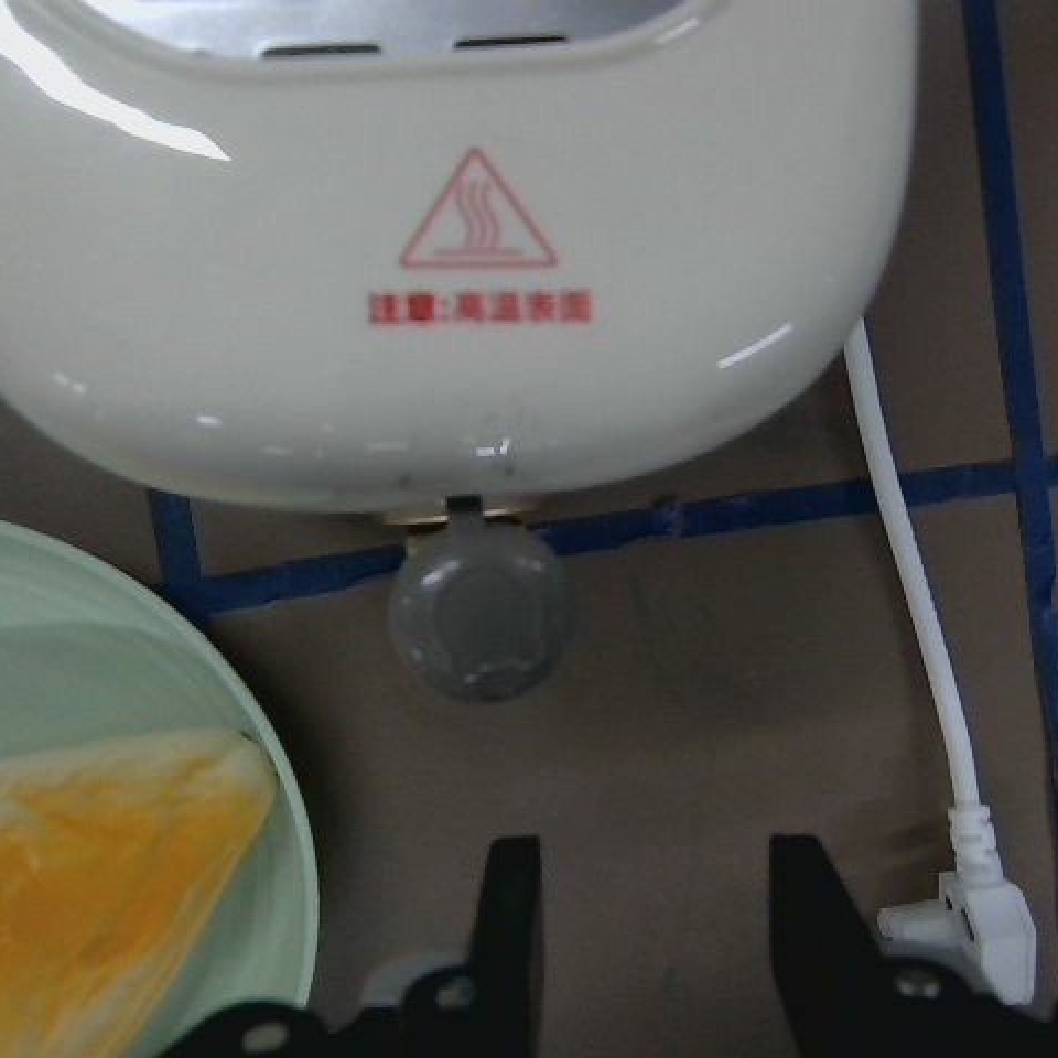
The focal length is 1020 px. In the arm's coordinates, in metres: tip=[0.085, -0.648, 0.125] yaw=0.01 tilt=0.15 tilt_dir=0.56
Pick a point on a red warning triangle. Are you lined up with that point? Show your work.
Red warning triangle: at (479, 225)
Spot straight below the gripper: (569, 738)
Gap right in the picture ≈ -0.026 m
Gap up in the picture ≈ 0.094 m
Picture right, in the arm's axes = (cos(yaw), sin(yaw)) = (cos(0.01), sin(0.01)) = (1.000, 0.010)
Picture up, in the arm's axes = (-sin(yaw), cos(yaw)) = (-0.010, 1.000)
Move = gap right × picture right + gap up × picture up = -0.026 × (1.000, 0.010) + 0.094 × (-0.010, 1.000) = (-0.027, 0.094) m
New position = tip + move = (0.085, -0.648) + (-0.027, 0.094) = (0.058, -0.554) m
Length of the move = √((-0.027)² + 0.094²) = 0.098 m
Lined up (within 0.02 m)? 0.098 ≥ 0.02, so no
